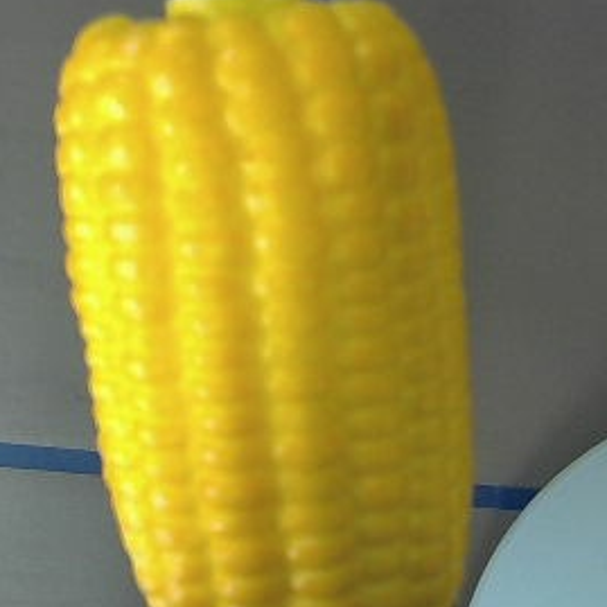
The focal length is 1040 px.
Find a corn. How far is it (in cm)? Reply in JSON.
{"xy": [258, 165], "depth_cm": 11.3}
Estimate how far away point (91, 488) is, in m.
0.43
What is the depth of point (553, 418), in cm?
43.9
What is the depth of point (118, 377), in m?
0.12
